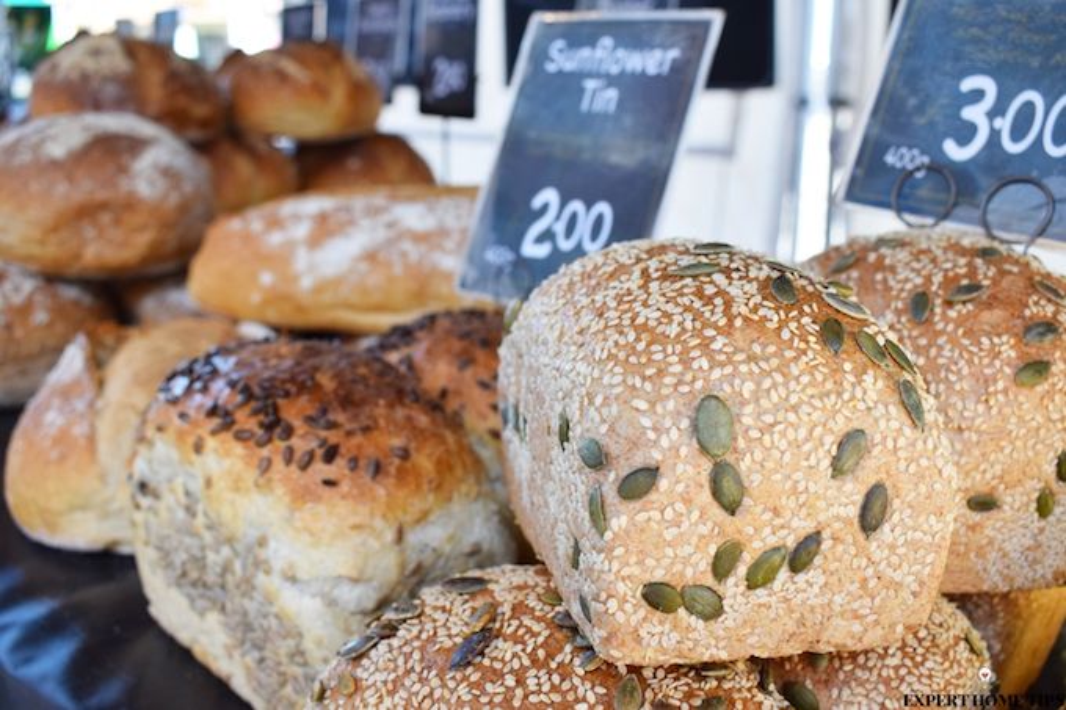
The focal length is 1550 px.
### What's the actual width across the metal ring clip on sign at <1019, 182> in cm? Just the number.
2.1

### I need the width of the black chalkboard sign at <585, 140>. Give it in cm. Just the number.
6.0

### Please work out how wide the sesame seed crusted loaf at <721, 458> is. Give it in cm. Just the number.
11.8

### How far into the scene is the metal ring clip on sign at <1019, 182>, counting from the camera in cm? Just the number.
45.4

### Which has the lower depth value, the sesame seed crusted loaf at <721, 458> or the black chalkboard sign at <585, 140>?
sesame seed crusted loaf

### How big is the black chalkboard sign at <585, 140> along its longest side in cm? Just the number.
11.7

